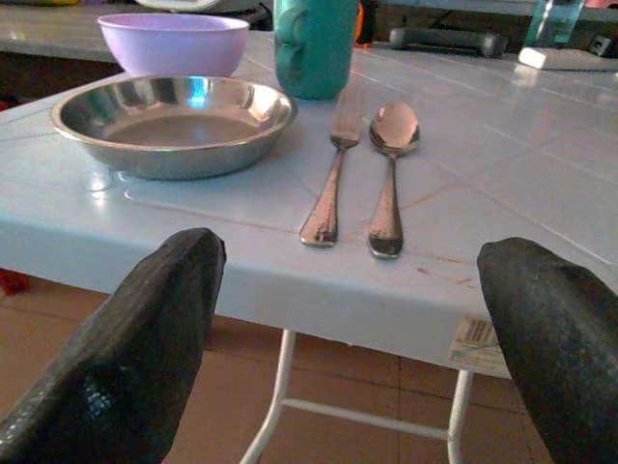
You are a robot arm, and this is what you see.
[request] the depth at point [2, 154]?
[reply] 24.9 centimetres
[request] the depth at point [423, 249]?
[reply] 19.0 centimetres
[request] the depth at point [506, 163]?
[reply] 28.9 centimetres
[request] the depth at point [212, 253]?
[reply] 9.4 centimetres
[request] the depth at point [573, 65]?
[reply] 67.1 centimetres
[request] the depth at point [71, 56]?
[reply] 57.0 centimetres
